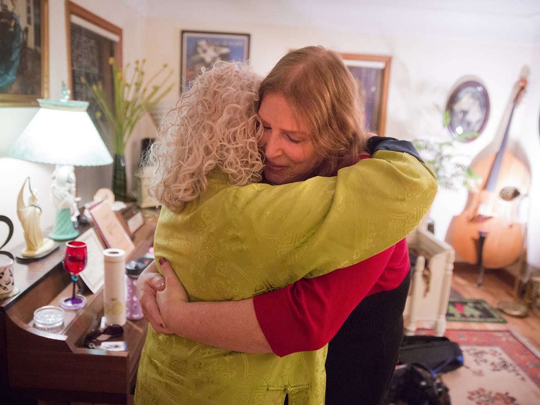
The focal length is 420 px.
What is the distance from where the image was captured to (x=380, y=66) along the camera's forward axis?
155 inches

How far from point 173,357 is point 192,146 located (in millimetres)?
485

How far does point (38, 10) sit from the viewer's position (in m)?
1.82

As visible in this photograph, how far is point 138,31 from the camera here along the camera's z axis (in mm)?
3530

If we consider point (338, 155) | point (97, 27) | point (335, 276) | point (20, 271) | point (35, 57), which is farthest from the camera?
point (97, 27)

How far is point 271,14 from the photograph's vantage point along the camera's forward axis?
3.72 m

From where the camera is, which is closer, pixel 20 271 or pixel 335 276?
pixel 335 276

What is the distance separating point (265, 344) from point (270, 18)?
3459mm

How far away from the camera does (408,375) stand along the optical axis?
2.41 meters

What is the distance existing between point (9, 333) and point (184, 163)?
0.88 m

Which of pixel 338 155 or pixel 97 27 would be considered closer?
pixel 338 155

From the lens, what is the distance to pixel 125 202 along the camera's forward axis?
2735 millimetres

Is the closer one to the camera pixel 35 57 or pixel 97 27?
pixel 35 57

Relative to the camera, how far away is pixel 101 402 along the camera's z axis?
4.51 ft

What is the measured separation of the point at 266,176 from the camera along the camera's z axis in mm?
1050

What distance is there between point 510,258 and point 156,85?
11.7 feet

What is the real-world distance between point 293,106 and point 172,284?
19.4 inches

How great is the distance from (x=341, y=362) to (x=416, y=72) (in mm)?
3482

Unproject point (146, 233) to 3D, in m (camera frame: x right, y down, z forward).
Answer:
(-0.72, 0.18, 2.46)

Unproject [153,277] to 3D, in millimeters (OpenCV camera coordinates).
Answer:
(-299, 193, 1084)

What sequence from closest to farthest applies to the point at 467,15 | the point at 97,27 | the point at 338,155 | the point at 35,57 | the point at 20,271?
the point at 338,155, the point at 20,271, the point at 35,57, the point at 97,27, the point at 467,15

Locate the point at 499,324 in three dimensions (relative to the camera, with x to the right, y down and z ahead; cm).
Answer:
(188, 100, 343)

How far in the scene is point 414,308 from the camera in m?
3.11
